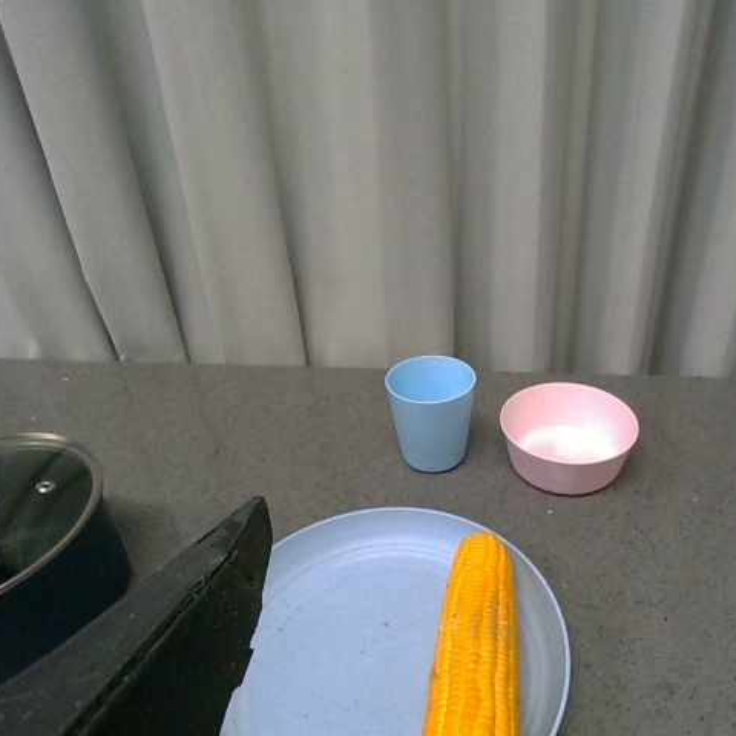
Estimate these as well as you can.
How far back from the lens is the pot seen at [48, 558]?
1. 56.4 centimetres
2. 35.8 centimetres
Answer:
2
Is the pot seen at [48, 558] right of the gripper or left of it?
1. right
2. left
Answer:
2
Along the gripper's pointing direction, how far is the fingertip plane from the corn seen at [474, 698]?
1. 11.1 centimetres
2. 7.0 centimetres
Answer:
1
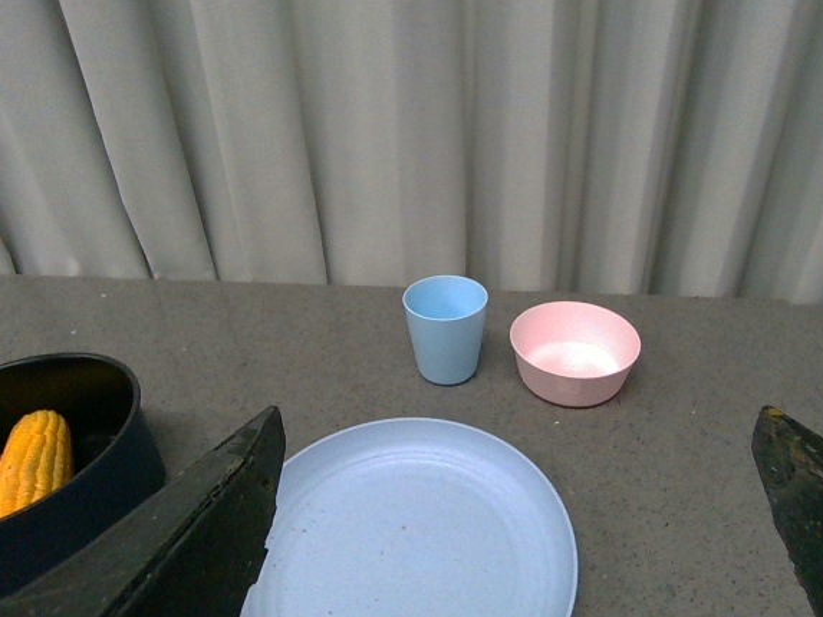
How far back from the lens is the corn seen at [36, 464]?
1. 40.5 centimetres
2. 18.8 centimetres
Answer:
1
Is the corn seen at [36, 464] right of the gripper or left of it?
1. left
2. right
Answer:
1
